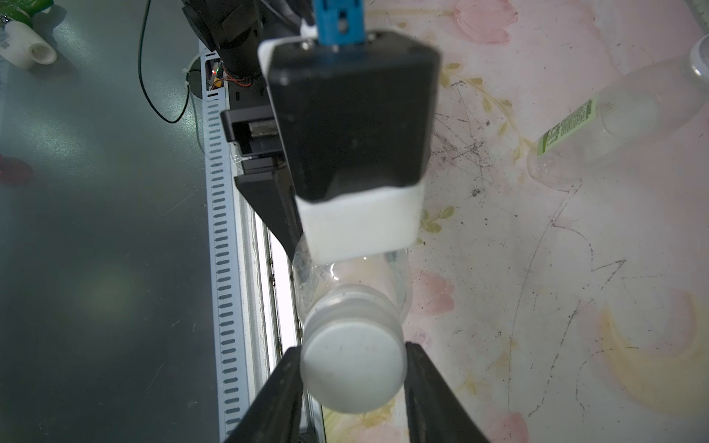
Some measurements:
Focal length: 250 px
**How long is a straight line from the fingertips to the bottle at (641, 108)?**
12.9 in

**Estimate the camera's range to the white cap at (353, 356).**
3.3 in

**how much to move the arm left or right and up or down so it lines up with the white cap at (353, 356)**
right by 0.0 in; up by 0.4 in

